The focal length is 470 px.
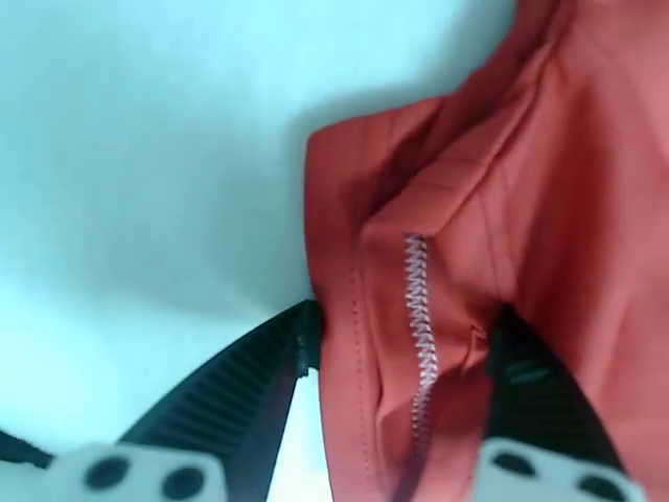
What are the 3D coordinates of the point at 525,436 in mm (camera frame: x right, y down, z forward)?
(32, 33, 84)

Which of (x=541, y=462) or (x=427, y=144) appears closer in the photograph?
(x=541, y=462)

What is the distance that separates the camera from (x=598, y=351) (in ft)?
0.40

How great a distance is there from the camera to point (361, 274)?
116mm

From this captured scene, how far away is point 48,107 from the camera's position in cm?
10.0

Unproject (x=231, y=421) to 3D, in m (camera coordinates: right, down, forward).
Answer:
(-0.021, 0.032, 0.089)

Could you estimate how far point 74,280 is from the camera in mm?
116

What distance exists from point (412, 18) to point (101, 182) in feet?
0.25

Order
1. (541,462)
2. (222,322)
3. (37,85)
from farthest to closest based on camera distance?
(222,322)
(37,85)
(541,462)

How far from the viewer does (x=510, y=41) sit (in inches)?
4.00

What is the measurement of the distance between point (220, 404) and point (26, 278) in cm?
6.3

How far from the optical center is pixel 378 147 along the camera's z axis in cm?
10.6

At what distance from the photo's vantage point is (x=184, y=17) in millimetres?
94

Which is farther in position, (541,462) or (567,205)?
(567,205)

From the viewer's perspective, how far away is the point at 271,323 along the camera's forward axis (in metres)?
0.12

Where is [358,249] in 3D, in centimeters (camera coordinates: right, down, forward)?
(0.3, 0.0, 11.4)

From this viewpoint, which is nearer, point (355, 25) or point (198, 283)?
point (355, 25)

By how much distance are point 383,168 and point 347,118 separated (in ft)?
0.05

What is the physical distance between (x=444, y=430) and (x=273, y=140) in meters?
0.09

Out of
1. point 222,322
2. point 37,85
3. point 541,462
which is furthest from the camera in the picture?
point 222,322

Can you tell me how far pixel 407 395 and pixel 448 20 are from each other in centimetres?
9.0

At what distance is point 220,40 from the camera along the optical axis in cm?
9.6

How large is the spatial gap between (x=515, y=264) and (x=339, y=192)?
0.161ft
